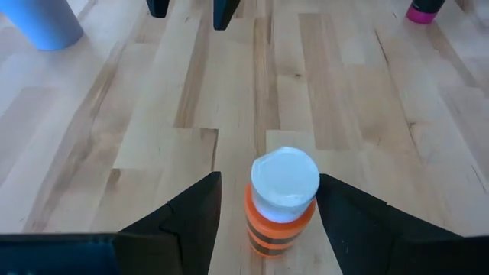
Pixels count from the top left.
### In the wrist camera's image, what's the vertical gap between the bottle at (420,14) and the gripper's pointing direction?
[A] down by 0.099 meters
[B] up by 0.099 meters
B

### Are my finger tips less than 0.2 meters off from the pale blue cup?
[A] Yes
[B] No
B

### Does the end effector need a leftward or rightward shift to align with the bottle at (420,14)?
[A] left
[B] right
B

### What forward advance puts the fingertips level with the bottle at (420,14)?
[A] 1.055 meters
[B] 0.253 meters
[C] 0.516 meters
B

